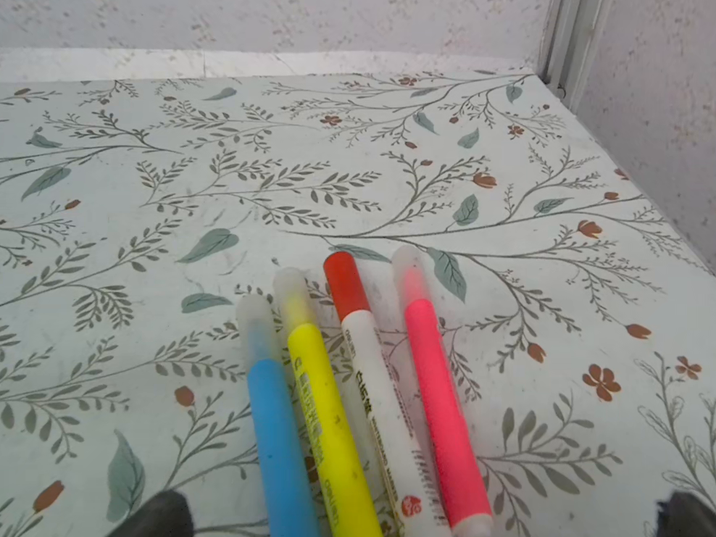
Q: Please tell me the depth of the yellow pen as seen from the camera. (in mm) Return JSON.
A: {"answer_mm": 186}
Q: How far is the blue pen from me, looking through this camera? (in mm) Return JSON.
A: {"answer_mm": 174}
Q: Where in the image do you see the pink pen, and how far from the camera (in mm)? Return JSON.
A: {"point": [440, 416], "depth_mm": 188}
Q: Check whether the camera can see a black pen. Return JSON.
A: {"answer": false}
